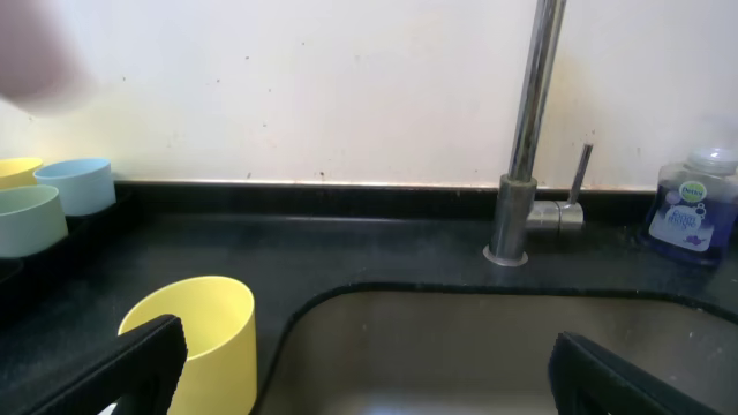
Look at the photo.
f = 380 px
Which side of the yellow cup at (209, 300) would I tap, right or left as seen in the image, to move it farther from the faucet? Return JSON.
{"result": "right"}
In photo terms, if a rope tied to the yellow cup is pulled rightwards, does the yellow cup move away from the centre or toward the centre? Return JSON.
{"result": "toward the centre"}
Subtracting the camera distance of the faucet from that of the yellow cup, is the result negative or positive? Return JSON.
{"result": "negative"}
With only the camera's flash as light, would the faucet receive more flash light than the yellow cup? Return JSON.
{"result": "no"}
